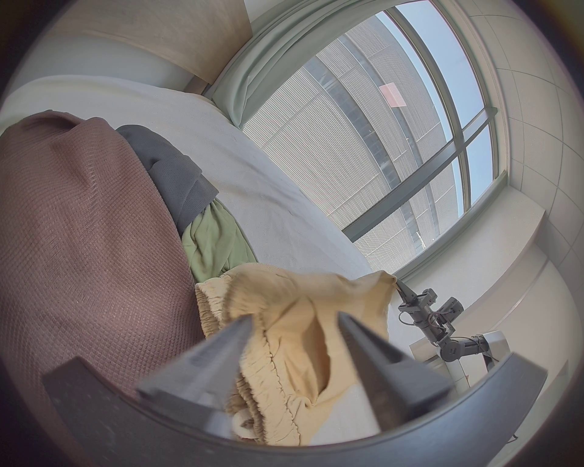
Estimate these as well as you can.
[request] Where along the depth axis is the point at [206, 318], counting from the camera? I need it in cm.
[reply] 10.1
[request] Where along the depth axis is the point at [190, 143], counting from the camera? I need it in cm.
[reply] 26.3
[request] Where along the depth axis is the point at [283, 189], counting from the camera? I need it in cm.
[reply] 64.6
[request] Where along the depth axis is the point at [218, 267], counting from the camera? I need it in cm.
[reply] 13.7
